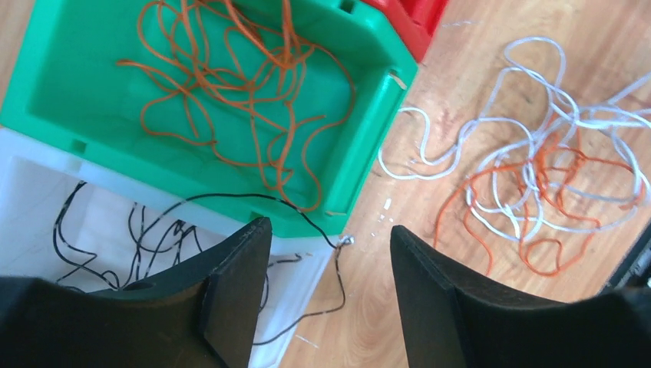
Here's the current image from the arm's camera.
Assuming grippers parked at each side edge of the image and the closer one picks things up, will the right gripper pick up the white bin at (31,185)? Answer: no
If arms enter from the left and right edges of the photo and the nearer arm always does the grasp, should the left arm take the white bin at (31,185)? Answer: yes
